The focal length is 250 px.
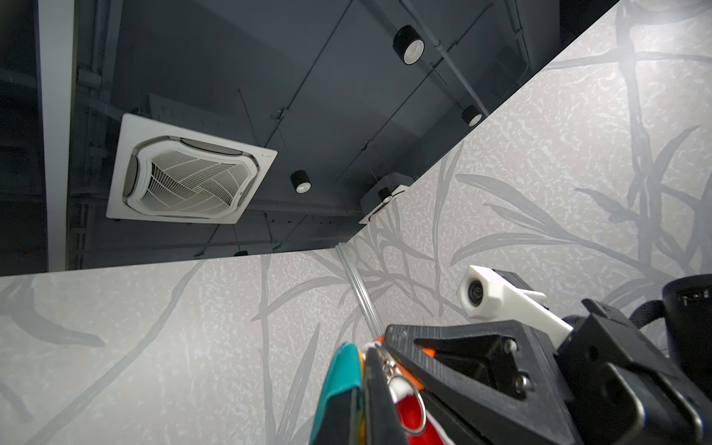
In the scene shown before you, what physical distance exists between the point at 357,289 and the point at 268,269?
333 millimetres

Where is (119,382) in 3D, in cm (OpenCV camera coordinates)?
(-39.2, 25.0, 41.6)

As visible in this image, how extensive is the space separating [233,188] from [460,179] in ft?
6.45

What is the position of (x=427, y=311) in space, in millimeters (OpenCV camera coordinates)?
(221, 255, 759)

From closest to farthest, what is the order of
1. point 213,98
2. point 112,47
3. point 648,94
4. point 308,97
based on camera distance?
point 648,94 → point 112,47 → point 213,98 → point 308,97

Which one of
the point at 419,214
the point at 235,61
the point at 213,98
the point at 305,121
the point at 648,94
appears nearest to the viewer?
the point at 648,94

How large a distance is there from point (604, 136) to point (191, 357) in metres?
0.94

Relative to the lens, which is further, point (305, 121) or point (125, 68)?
point (305, 121)

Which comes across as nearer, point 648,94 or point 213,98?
point 648,94

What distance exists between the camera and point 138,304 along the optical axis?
1.585 ft

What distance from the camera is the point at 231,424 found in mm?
483

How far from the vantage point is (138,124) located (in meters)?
1.44

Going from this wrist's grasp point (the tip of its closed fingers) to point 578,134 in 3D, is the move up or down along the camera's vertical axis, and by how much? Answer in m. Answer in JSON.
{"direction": "up", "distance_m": 0.229}

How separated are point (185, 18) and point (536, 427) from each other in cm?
260.8

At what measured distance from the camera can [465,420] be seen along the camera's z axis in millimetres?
109

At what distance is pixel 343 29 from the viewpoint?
2.35 m

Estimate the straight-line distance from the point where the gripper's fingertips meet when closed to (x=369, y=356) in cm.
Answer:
1.2

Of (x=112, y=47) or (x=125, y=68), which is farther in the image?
(x=125, y=68)

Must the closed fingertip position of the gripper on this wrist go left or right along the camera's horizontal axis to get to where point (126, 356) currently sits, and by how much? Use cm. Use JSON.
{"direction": "left", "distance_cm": 39.9}

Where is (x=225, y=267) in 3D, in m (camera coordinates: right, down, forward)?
(-0.329, 0.108, 0.636)

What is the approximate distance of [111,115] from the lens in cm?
148.7

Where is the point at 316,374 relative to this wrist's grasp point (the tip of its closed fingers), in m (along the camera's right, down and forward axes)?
(-0.099, 0.320, 0.556)

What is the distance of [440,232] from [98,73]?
6.873ft

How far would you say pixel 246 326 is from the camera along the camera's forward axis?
59.7cm

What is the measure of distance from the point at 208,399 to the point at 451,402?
1.815 feet

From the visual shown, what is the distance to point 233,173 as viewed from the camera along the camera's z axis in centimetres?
201.2

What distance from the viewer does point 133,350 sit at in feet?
1.46
